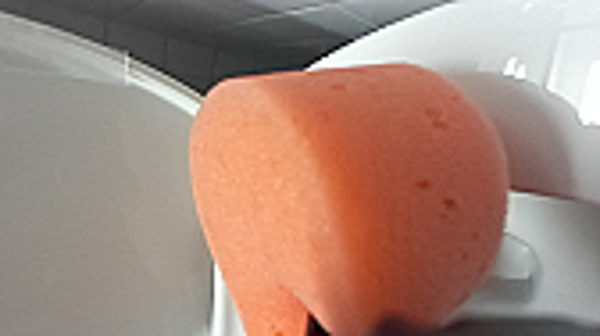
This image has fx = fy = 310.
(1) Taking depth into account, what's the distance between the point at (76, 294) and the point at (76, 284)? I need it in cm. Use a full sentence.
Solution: The vector from the point at (76, 294) to the point at (76, 284) has a length of 0.8 centimeters.
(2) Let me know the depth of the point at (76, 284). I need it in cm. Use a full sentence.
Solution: The distance between the lens and the point at (76, 284) is 23.8 centimeters.
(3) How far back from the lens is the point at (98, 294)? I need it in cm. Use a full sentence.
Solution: From the lens, the point at (98, 294) is about 24.4 centimeters away.
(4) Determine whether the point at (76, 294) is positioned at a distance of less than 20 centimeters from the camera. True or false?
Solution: false
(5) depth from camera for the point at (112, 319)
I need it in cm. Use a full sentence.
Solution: The point at (112, 319) has a depth from the camera of 24.9 centimeters.
